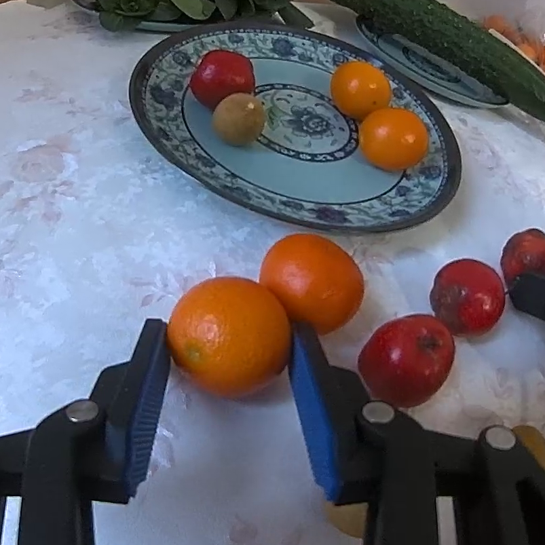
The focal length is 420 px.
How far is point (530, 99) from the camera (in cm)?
24.2
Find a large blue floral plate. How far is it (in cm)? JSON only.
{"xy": [308, 174], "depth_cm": 18.7}
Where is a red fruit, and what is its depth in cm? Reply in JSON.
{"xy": [406, 361], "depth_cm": 11.2}
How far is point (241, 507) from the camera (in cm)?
10.1
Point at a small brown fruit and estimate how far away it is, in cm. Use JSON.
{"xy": [240, 113], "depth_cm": 17.7}
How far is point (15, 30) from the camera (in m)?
0.257
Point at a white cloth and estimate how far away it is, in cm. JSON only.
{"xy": [3, 232], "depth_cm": 14.9}
